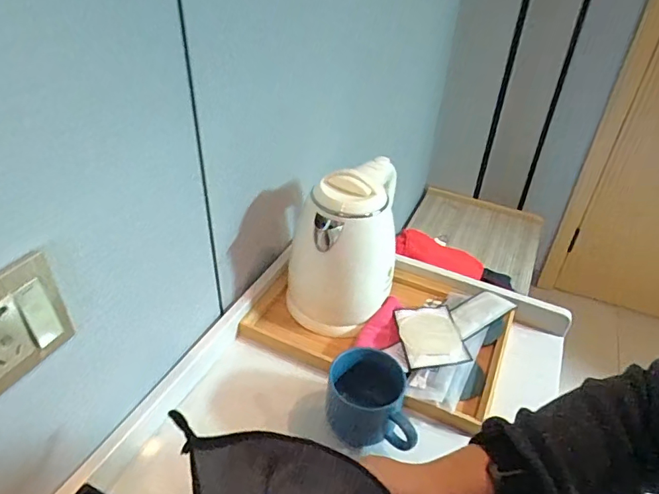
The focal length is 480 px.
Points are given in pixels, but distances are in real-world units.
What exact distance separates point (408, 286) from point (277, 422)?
0.287 metres

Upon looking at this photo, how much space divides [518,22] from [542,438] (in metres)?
0.839

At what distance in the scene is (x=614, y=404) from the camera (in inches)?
14.11

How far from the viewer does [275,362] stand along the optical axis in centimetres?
60.8

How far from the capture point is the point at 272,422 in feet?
1.836

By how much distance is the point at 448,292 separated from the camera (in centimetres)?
71.4

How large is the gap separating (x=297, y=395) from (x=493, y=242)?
3.512 feet

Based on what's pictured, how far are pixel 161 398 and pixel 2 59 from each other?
38.5cm

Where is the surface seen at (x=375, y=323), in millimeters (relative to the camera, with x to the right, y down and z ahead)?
(61, 102, 641)

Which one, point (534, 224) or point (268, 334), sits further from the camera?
point (534, 224)

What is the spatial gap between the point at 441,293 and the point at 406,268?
6.3 centimetres

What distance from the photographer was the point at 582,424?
0.362 meters

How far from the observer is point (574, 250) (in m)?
1.792

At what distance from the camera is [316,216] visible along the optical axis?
0.569 m

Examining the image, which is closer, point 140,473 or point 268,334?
point 140,473

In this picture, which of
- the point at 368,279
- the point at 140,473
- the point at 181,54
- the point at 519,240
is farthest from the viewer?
the point at 519,240

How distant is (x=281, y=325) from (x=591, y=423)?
39.5cm

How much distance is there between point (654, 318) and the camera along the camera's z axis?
1888mm

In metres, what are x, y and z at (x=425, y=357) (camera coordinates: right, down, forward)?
(0.117, 0.134, 0.585)

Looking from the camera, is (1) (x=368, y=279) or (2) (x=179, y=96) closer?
(2) (x=179, y=96)

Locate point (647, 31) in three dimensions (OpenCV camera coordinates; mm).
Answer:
(842, -571, 1289)

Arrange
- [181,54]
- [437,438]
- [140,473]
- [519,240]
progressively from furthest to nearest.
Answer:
[519,240], [437,438], [140,473], [181,54]

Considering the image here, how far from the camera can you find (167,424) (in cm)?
54.0
